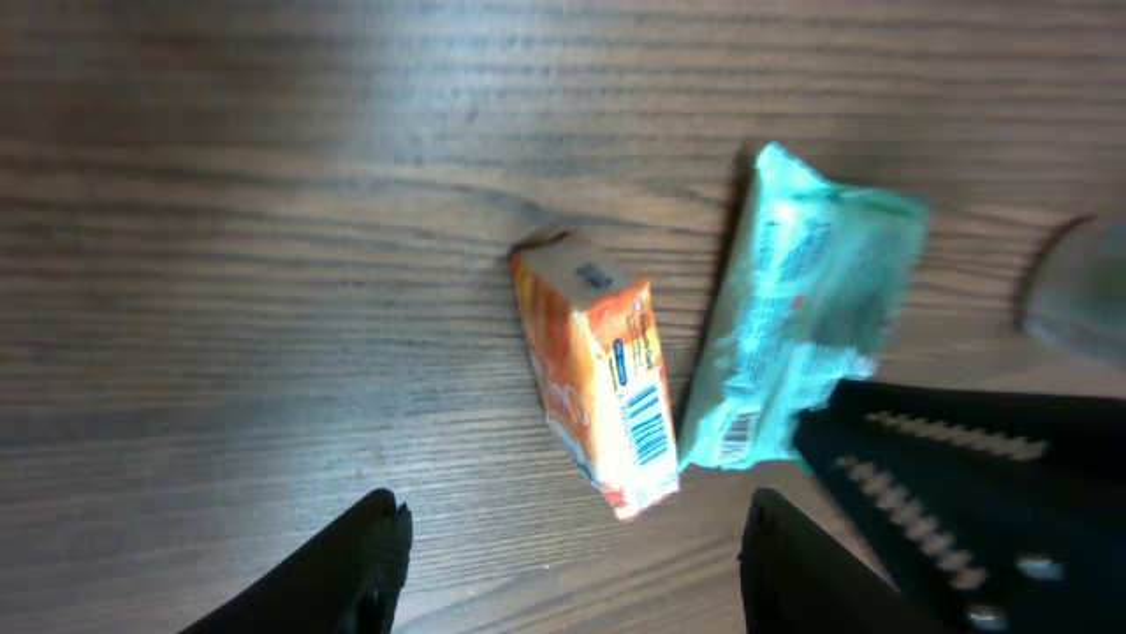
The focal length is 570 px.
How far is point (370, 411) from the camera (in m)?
0.186
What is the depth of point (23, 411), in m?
0.151
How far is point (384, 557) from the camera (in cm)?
8.9
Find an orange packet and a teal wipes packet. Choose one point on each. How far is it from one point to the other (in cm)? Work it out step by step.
Orange packet: pixel (584, 302), depth ≈ 14.1 cm
Teal wipes packet: pixel (831, 236), depth ≈ 19.4 cm
Gap across the image ≈ 8.9 cm
Depth gap = 19.4 − 14.1 = 5.3 cm
Straight-line distance = √(gap across the image² + depth gap²) = √(8.9² + 5.3²) = 10.4 cm
